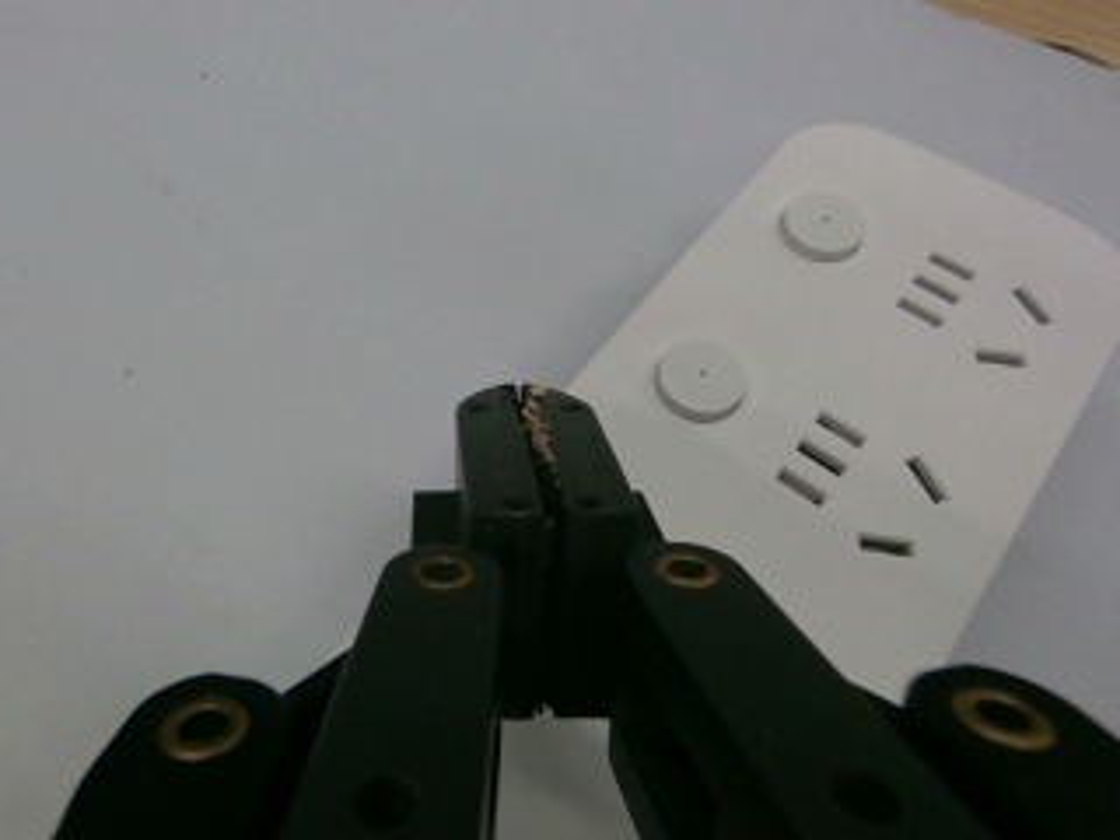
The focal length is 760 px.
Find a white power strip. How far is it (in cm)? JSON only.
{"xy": [834, 386], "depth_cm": 12.7}
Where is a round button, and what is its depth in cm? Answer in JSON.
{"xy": [820, 218], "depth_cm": 14.2}
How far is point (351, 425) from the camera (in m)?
0.161
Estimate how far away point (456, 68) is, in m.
0.217
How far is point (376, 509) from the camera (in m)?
0.152
